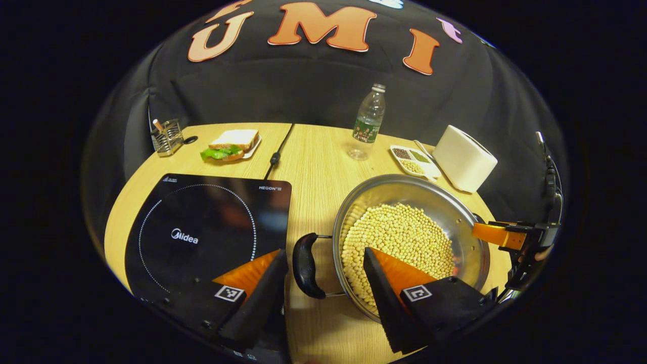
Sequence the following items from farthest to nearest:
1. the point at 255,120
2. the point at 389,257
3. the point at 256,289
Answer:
the point at 255,120 > the point at 389,257 > the point at 256,289

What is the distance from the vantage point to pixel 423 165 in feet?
1.367

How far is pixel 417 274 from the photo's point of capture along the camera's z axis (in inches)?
3.19

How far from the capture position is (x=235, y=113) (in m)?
0.453

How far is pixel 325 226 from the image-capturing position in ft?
0.740

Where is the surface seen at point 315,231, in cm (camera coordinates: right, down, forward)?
(-1.5, 7.4, 21.5)

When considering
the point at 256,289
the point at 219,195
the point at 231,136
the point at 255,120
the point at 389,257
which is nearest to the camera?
the point at 256,289

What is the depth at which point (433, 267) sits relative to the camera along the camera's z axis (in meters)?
0.172

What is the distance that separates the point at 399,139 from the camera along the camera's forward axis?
54.7 centimetres

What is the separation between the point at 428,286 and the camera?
5.9 centimetres

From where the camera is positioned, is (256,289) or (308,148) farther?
(308,148)

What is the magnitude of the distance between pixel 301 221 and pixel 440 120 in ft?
2.194

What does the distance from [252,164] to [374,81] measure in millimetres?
449

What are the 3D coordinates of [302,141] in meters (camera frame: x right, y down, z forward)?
(-0.060, -0.125, 0.396)

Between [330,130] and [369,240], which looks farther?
[330,130]

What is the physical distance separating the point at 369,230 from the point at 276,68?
0.532 metres

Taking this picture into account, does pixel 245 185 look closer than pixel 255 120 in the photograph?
Yes

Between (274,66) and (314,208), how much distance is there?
0.477 meters

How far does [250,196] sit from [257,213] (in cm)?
3.1

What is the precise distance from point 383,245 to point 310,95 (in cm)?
49.0

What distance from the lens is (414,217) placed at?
0.242 meters

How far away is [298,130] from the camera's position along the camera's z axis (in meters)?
0.447

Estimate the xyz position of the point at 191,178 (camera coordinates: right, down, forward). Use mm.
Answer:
(-212, -12, 190)
